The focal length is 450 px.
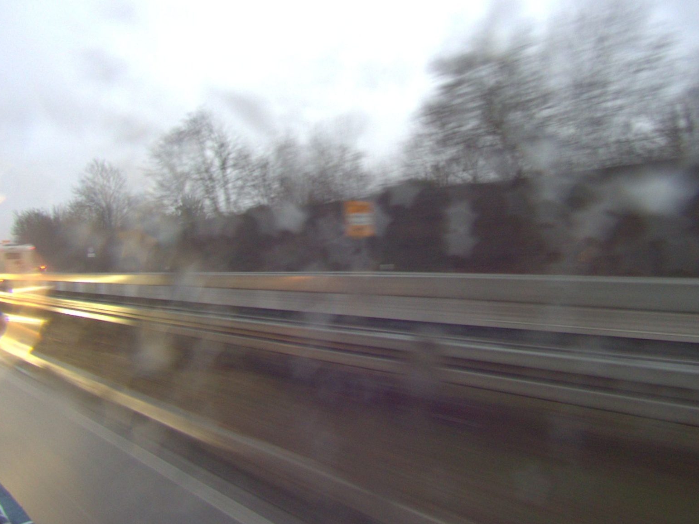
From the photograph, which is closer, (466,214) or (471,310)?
(471,310)

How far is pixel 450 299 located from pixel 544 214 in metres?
18.9

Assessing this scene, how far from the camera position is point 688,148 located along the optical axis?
1667cm

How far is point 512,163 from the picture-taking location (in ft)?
69.7

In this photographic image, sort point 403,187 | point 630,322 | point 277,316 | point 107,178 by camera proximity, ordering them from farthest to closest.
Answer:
point 107,178 > point 403,187 > point 277,316 > point 630,322

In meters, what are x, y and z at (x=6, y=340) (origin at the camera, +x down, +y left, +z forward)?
(1.51, 6.81, 8.90)

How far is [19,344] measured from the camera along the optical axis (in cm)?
844

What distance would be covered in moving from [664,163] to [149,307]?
71.6 ft

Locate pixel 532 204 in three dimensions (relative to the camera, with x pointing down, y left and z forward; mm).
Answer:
(-2585, -8463, 21033)

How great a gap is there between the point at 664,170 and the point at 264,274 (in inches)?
950

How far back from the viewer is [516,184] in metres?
24.3

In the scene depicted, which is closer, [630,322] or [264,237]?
[630,322]

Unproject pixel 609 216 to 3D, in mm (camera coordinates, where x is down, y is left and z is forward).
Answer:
(-1966, -11465, 20054)

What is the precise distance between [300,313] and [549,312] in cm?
908

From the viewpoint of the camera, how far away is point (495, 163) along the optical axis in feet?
79.8

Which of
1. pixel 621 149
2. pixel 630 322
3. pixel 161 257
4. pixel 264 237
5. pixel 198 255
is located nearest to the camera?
pixel 630 322

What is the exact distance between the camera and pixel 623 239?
1781 centimetres

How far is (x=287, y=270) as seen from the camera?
3056cm

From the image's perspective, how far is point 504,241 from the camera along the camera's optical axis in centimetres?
2194

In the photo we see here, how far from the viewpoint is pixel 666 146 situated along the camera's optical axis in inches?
669

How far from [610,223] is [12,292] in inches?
838

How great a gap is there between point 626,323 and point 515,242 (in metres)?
20.4

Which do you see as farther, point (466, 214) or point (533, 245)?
point (466, 214)
